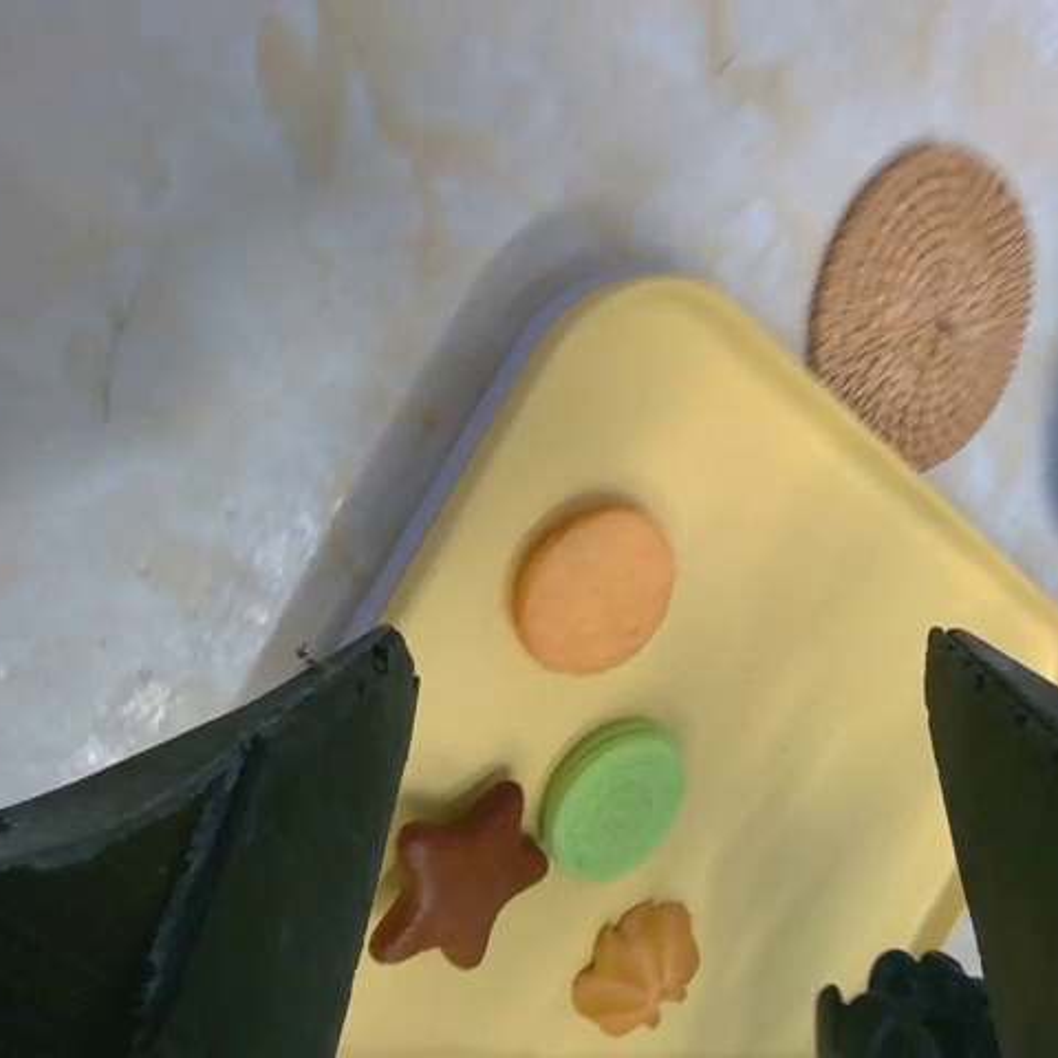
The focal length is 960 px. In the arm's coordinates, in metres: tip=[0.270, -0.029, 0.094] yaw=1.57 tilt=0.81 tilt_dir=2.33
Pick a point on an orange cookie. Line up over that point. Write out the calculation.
Orange cookie: pixel (596, 571)
Going straight down, the gripper lands at: (460, 523)
Gap right in the picture ~ 0.034 m
Gap up in the picture ~ -0.019 m
Picture right, in the arm's axes = (cos(yaw), sin(yaw)) = (cos(1.57), sin(1.57)) = (0.001, 1.000)
Picture up, in the arm's axes = (-sin(yaw), cos(yaw)) = (-1.000, 0.001)
Move = gap right * picture right + gap up * picture up = 0.034 * (0.001, 1.000) + (-0.019) * (-1.000, 0.001) = (0.019, 0.034) m
Goal = tip + move = (0.270, -0.029) + (0.019, 0.034) = (0.289, 0.005) m
Distance to move = sqrt(0.019**2 + 0.034**2) = 0.039 m
Lined up before moving (within 0.02 m)? 0.039 >= 0.02, so no
